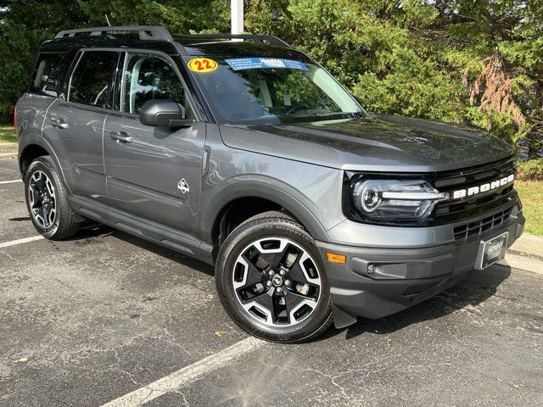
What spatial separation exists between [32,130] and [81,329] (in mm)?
2538

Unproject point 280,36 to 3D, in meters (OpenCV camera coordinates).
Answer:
(0.15, -2.76, 9.08)

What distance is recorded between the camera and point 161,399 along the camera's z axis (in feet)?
9.32

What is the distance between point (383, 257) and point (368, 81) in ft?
16.9

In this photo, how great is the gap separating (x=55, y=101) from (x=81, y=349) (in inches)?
106

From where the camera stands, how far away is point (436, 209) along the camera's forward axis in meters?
3.01

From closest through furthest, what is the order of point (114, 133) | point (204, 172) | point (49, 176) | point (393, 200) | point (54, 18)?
point (393, 200) → point (204, 172) → point (114, 133) → point (49, 176) → point (54, 18)

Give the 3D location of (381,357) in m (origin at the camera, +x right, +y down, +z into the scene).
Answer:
(0.65, 0.91, 3.28)

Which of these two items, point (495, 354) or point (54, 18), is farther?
point (54, 18)

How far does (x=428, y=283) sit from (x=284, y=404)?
1.01m

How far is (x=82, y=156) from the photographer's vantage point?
15.4 ft

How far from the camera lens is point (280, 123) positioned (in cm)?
378

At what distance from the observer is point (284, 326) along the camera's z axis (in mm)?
3400

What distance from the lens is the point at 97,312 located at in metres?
3.86

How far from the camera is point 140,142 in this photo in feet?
13.4

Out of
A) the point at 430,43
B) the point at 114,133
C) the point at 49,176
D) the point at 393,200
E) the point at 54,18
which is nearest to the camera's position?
the point at 393,200

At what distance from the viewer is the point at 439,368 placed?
3156 millimetres

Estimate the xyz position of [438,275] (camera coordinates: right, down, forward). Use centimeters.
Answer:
(91, 39, 301)

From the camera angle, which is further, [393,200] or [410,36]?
[410,36]

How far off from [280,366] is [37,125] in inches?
138

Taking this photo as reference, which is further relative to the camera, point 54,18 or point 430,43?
point 54,18

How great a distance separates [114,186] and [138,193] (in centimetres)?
33

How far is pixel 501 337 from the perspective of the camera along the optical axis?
3.54m
